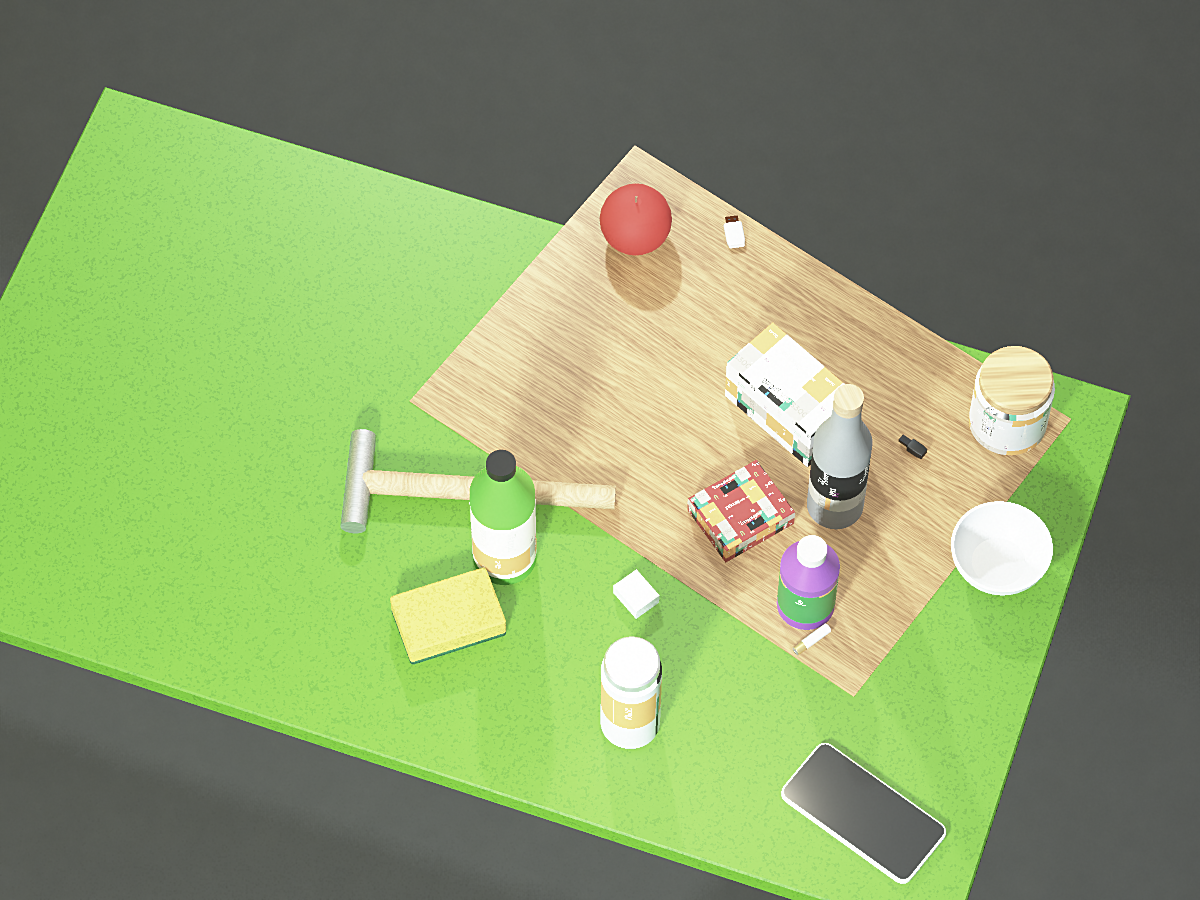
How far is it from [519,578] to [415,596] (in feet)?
0.38

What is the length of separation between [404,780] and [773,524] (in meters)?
0.79

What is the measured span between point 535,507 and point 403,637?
192 mm

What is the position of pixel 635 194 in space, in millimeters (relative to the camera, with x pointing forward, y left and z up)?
(4079, -38, 275)

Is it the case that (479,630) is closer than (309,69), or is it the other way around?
(479,630)

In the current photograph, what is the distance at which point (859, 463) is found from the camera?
3849mm

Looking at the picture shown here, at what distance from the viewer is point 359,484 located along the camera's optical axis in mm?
3961

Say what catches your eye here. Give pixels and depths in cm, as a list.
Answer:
- jar [631, 692]: 372.8 cm

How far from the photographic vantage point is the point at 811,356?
3982mm

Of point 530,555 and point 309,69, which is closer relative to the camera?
point 530,555

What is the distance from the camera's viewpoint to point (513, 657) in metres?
3.90

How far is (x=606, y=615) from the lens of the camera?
392.1cm

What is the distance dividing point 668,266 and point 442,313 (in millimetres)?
252

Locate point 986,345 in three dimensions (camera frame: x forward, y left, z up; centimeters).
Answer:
(482.5, -49.3, 13.3)

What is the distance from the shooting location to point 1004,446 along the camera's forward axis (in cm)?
398.8

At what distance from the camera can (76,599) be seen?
3.93m

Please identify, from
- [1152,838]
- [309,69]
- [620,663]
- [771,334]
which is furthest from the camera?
[309,69]

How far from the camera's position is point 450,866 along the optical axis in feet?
14.71
